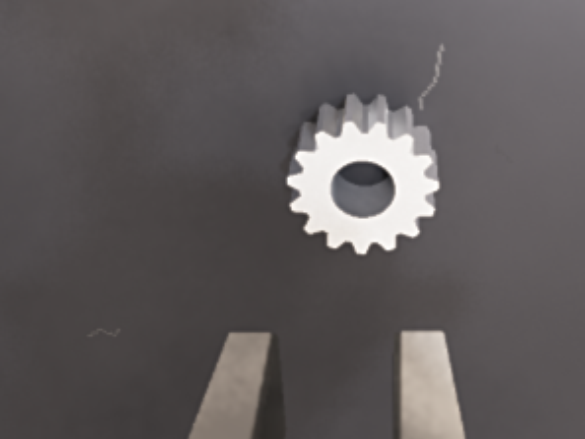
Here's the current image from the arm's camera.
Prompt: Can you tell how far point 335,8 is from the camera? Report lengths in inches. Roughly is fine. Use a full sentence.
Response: Point 335,8 appears at a camera distance of 7 inches.

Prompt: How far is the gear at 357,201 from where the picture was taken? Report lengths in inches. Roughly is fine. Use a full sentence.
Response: Along the camera's viewing axis, the gear at 357,201 is 8 inches out.

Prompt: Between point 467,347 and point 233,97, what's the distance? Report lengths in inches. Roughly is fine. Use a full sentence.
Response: As the crow flies, point 467,347 to point 233,97 is 3 inches.

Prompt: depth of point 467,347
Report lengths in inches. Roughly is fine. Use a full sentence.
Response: The depth of point 467,347 is 9 inches.

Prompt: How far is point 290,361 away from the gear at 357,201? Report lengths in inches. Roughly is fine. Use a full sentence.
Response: A string stretched from point 290,361 to the gear at 357,201 would measure 2 inches.

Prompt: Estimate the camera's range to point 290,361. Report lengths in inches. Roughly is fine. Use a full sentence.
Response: The distance between the lens and point 290,361 is 9 inches.

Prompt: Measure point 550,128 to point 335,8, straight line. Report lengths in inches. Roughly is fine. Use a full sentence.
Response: The estimated distance from point 335,8 to point 550,128 is 2 inches.

